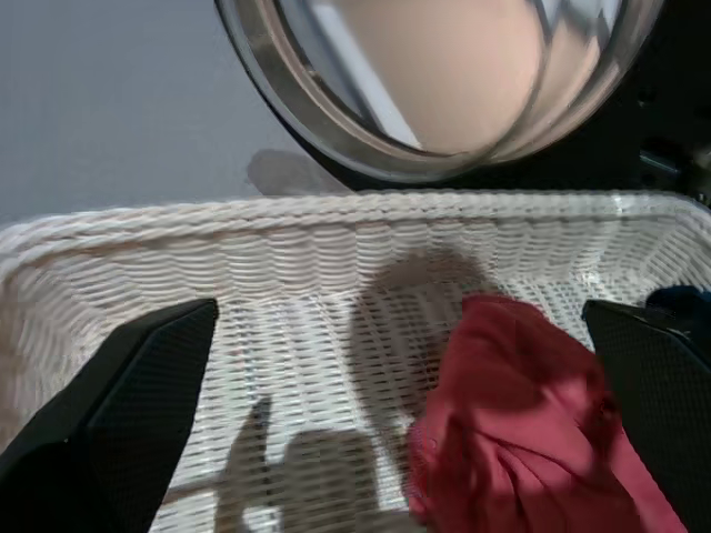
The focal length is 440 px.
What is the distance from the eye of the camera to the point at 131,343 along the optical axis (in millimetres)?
78

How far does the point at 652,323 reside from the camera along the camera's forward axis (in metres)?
0.087

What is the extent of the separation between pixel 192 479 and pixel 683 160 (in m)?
0.302

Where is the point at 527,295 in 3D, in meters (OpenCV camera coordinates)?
(0.098, 0.013, 0.246)

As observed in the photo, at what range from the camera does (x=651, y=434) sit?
88 millimetres

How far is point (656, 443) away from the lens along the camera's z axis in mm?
87

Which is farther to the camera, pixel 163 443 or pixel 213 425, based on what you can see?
pixel 213 425

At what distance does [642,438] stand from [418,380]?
12.9 cm

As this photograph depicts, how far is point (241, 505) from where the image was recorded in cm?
17.5

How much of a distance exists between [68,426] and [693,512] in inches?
4.13

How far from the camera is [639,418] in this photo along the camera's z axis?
9.2 centimetres

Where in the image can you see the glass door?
(444,78)

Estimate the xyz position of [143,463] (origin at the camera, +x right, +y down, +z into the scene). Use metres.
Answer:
(-0.036, 0.033, 0.075)

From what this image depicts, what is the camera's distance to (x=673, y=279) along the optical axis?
0.877 feet

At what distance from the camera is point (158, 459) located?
3.13 inches

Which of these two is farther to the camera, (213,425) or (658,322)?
(213,425)

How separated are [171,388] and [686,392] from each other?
97 millimetres
